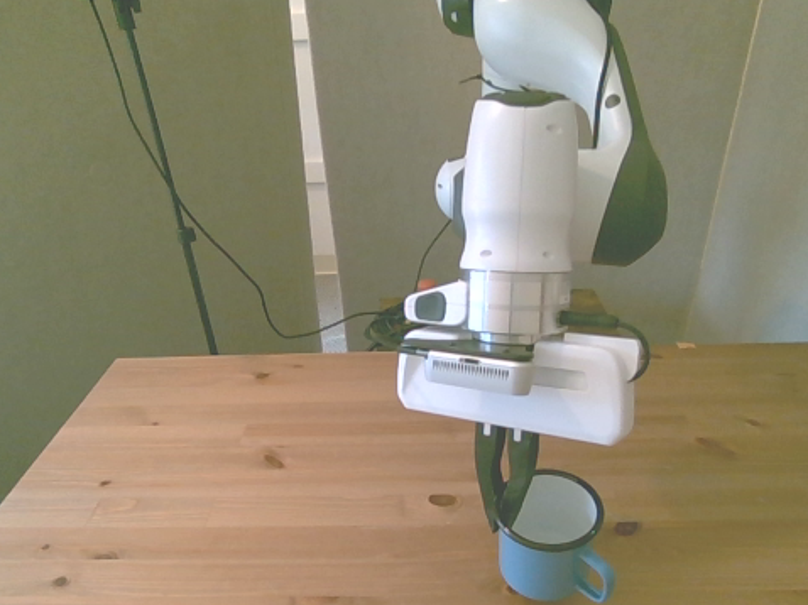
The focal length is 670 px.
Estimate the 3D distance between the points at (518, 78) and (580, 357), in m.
0.351
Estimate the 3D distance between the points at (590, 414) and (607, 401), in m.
0.017
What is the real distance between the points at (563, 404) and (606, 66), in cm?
32.5
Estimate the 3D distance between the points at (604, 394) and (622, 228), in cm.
15.1
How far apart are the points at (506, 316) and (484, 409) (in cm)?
8.7
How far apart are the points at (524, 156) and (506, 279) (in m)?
0.085
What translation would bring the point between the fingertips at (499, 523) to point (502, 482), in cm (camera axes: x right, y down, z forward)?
0.0, -3.8, -2.2
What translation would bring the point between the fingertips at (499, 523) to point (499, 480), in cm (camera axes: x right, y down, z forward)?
-0.3, -3.9, -2.1
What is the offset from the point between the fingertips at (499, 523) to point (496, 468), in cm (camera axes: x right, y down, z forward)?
-0.6, -4.9, -2.1
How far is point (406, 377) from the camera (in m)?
0.576
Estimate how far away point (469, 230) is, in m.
0.502
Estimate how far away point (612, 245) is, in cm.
55.5
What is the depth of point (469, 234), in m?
0.503
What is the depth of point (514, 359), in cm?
52.1
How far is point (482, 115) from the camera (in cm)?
47.5
